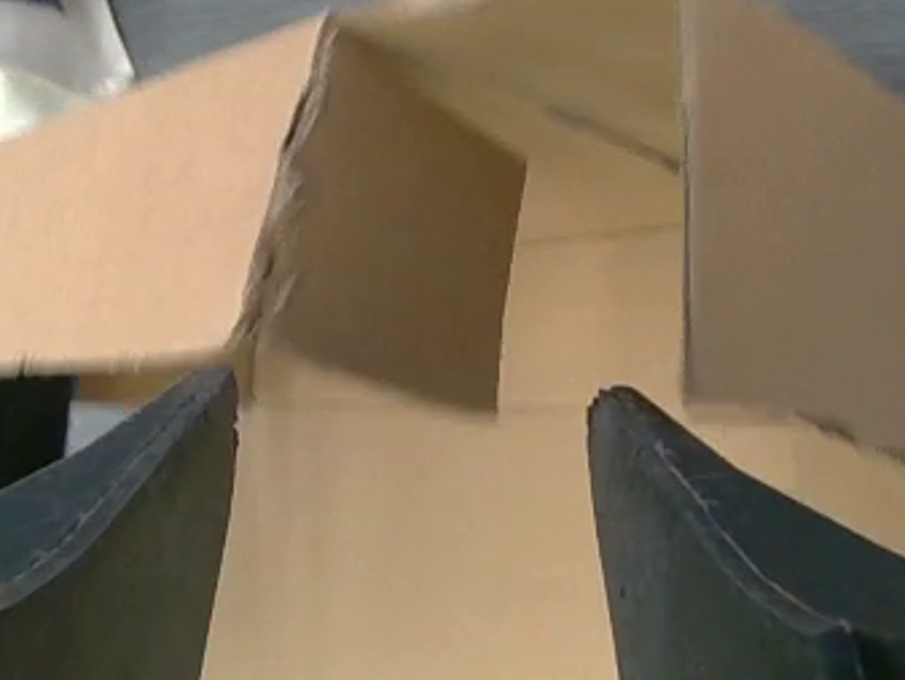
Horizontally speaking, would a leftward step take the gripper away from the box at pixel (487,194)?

yep

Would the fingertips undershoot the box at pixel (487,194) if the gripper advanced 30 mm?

yep

